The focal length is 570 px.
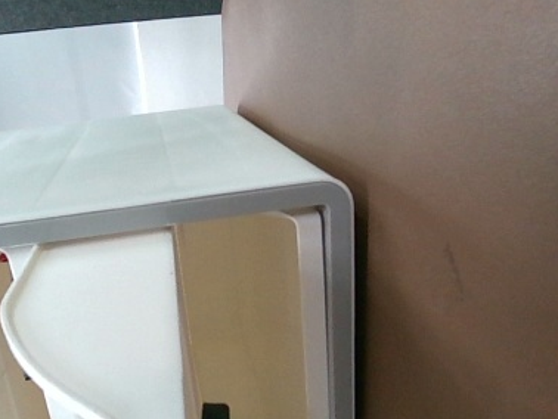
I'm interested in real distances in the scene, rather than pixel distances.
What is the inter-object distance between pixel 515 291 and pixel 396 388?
0.109 meters

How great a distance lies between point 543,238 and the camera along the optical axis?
0.153 meters

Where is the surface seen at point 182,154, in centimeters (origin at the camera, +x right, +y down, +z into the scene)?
(-6.0, -3.4, 35.0)

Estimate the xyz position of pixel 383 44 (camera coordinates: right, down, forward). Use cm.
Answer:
(4.1, -6.5, 23.7)

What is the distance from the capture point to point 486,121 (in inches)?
6.81

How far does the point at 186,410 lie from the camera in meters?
0.143

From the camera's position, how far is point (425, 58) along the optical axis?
20.4 cm

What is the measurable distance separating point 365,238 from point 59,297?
14.6 centimetres

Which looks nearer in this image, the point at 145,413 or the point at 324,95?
the point at 145,413

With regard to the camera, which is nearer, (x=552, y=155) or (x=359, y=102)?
(x=552, y=155)

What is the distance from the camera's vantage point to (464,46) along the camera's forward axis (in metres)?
0.180

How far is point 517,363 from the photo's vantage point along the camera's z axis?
16.9cm

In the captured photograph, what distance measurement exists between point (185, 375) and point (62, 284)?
0.255ft

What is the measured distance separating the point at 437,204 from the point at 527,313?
0.179 feet

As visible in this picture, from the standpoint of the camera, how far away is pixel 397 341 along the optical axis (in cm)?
25.3

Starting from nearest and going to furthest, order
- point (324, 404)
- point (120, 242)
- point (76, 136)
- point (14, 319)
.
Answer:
point (14, 319) < point (120, 242) < point (324, 404) < point (76, 136)

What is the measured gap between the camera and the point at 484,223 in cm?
17.9

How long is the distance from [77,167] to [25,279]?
0.443ft

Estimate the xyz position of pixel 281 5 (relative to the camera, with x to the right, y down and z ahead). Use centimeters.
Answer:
(0.0, -13.5, 38.8)

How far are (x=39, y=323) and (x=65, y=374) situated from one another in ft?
0.107

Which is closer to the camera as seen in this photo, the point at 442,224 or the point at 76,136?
the point at 442,224

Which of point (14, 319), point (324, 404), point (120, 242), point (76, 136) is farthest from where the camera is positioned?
point (76, 136)

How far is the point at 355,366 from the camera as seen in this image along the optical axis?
31.5cm
